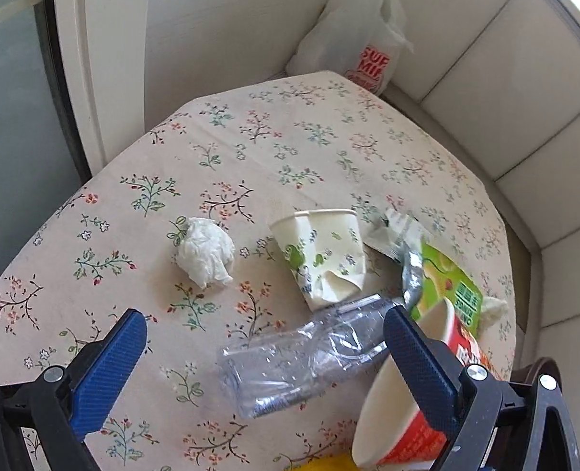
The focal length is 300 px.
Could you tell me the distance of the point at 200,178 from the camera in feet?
0.889

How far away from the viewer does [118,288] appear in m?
0.205

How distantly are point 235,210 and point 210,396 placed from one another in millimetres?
167

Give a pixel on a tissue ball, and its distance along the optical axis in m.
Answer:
[206, 251], 0.214 m

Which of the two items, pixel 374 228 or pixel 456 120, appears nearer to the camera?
pixel 374 228

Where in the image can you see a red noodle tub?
[410, 402]

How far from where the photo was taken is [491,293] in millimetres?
372

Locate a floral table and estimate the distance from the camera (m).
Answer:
[271,143], 0.323 m

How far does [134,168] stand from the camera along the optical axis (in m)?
0.247

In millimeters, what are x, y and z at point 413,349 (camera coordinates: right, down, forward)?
(41, 38, 86)

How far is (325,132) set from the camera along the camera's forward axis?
0.364 m

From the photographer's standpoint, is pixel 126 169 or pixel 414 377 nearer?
pixel 414 377

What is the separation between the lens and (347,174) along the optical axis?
34.8cm

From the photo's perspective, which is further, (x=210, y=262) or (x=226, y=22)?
(x=226, y=22)

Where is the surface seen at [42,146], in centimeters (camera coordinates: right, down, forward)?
(-20.3, -7.4, 17.1)

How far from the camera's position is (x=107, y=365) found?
0.070 metres

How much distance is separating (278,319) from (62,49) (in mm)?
265

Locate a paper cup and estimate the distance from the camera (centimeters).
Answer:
(326, 256), 25.8 centimeters

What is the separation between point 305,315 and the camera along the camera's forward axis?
0.256m

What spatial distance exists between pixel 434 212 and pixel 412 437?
1.015 ft

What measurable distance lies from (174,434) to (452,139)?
1095 millimetres

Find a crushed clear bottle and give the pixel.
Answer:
(304, 356)
